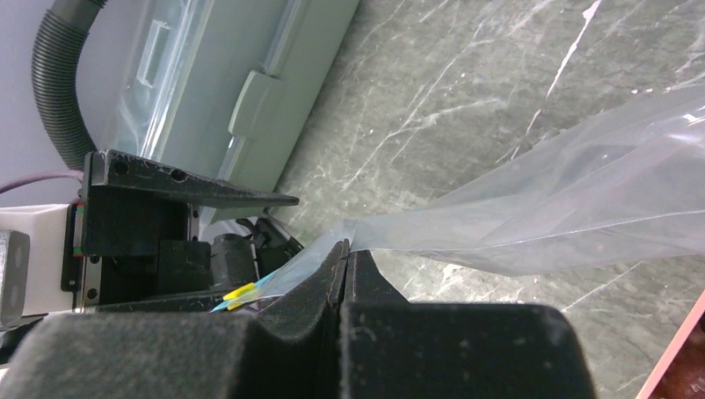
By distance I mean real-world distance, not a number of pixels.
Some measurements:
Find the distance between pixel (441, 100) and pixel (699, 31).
24 centimeters
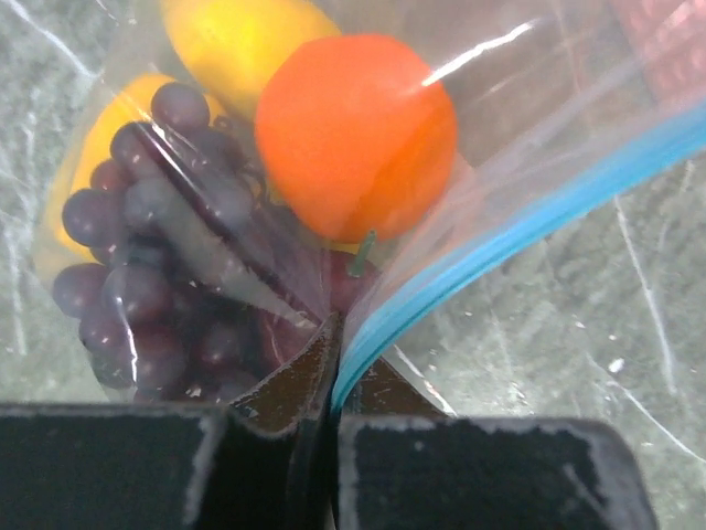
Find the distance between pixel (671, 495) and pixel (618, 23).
25 centimeters
